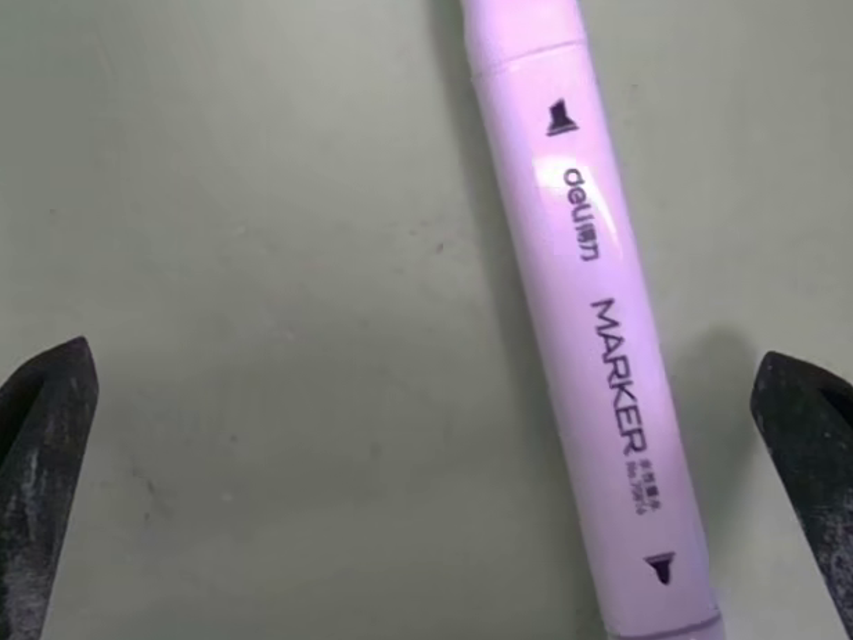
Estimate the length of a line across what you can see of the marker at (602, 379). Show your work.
Real size ≈ 1.5 cm
Edges: (551, 392), (663, 365)
Size in the image = sqrt((663 - 551)^2 + (392 - 365)^2) = 115 px
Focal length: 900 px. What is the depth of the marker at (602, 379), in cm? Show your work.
Distance = focal length * real size / size in the image = 900 * 1.5 / 115 = 11.7 cm
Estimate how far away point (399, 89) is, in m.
0.133
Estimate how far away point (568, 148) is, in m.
0.116
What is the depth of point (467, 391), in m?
0.136
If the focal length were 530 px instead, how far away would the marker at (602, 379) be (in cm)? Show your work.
Distance = focal length * real size / size in the image = 530 * 1.5 / 115 = 6.9 cm
